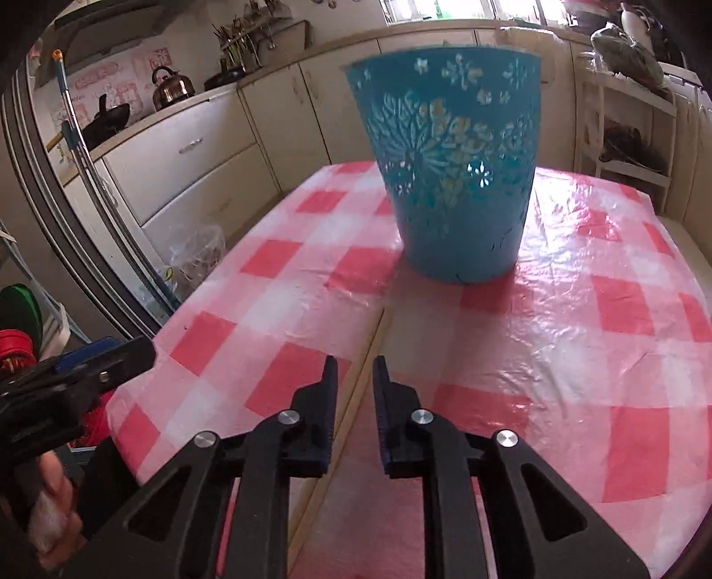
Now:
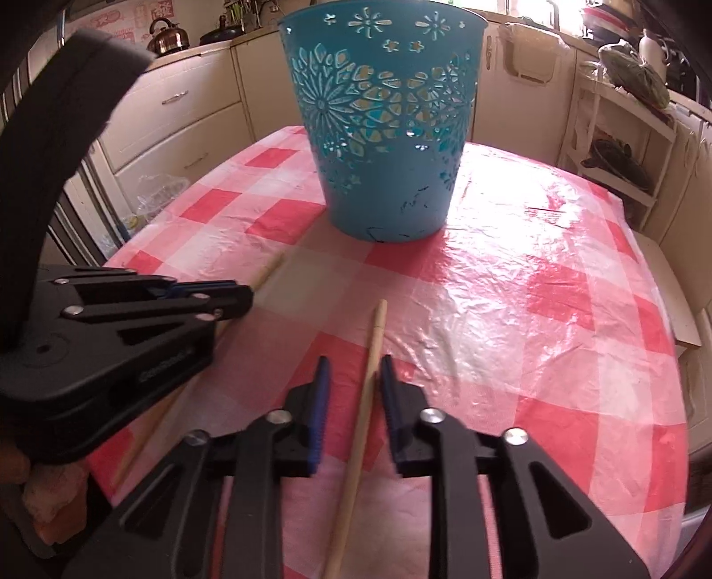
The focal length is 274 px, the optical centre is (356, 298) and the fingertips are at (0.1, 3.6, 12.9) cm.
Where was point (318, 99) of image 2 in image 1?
[409, 150]
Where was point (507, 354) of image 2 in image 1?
[596, 373]
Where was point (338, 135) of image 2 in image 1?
[432, 186]
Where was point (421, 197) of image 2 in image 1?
[506, 239]
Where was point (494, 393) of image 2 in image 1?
[593, 409]
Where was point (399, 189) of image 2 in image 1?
[488, 233]
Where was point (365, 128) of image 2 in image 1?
[461, 179]
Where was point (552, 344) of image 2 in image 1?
[626, 355]
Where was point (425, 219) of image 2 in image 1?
[507, 257]
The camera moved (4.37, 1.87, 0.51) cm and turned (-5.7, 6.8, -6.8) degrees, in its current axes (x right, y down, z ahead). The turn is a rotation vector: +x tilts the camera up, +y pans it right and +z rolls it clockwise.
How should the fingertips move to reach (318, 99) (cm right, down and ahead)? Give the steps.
Match in image 1: (409, 150)
Lens distortion: too large to triangulate
Estimated depth ≈ 11.8 cm
Right of the camera ≈ -2.0 cm
Down from the camera ≈ -10.7 cm
From the fingertips = (right, down, depth) − fingertips = (-2.0, -10.7, 11.8) − (0.1, 3.6, 12.9) = (-2.1, -14.3, -1.1) cm
Would the fingertips close on that exact spot? no
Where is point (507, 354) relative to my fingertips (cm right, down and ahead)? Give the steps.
Match in image 1: (596, 373)
Lens distortion: too large to triangulate
Estimated depth ≈ 12.7 cm
Right of the camera ≈ 8.0 cm
Down from the camera ≈ 3.0 cm
From the fingertips = (right, down, depth) − fingertips = (8.0, 3.0, 12.7) − (0.1, 3.6, 12.9) = (7.9, -0.6, -0.2) cm
Would the fingertips close on that exact spot? no
